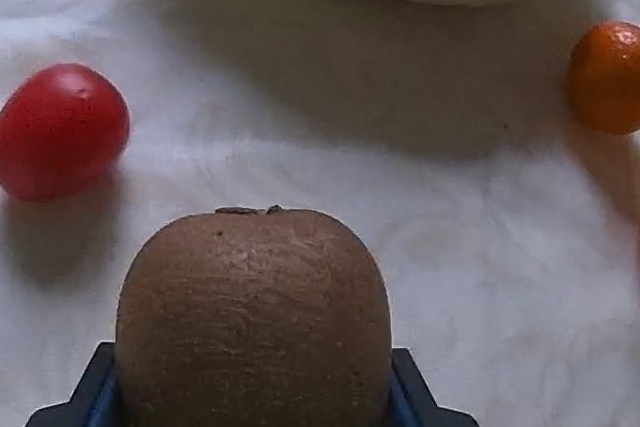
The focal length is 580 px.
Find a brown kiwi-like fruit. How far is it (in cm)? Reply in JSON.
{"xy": [251, 342], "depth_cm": 9.2}
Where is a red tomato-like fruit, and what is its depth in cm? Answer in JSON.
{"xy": [58, 134], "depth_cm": 12.2}
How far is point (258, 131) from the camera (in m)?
0.15
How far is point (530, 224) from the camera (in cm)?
15.5
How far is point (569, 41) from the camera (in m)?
0.19
